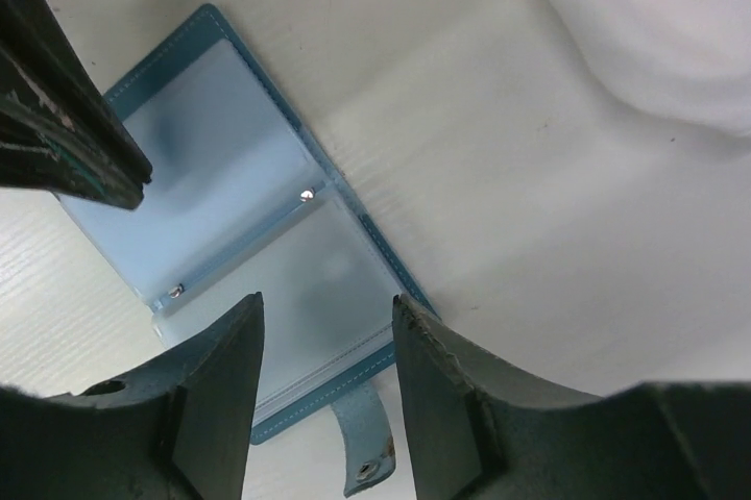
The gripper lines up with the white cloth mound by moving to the right.
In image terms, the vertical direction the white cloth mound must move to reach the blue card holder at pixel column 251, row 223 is down.
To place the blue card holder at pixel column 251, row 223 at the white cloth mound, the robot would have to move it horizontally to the right in the image.
